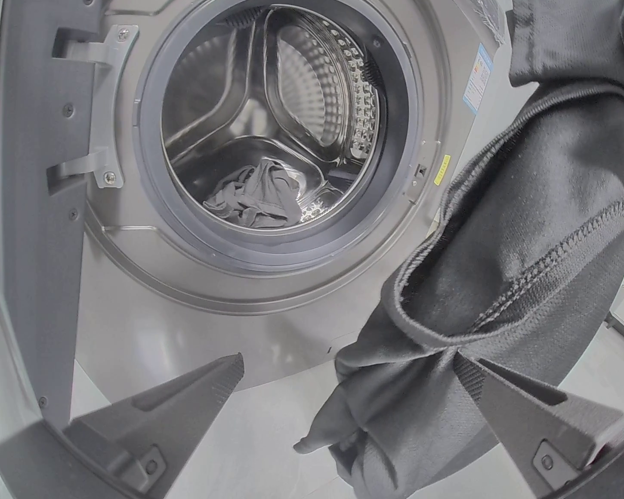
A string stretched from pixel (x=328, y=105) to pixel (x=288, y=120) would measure twelve centimetres.
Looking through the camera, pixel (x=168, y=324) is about twenty-five centimetres away.
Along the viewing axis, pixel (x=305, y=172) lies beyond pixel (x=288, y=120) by eleven centimetres.
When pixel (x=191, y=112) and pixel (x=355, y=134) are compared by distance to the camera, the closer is pixel (x=191, y=112).
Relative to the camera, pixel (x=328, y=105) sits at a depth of fifty centimetres.
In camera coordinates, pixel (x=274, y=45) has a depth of thirty-seven centimetres.
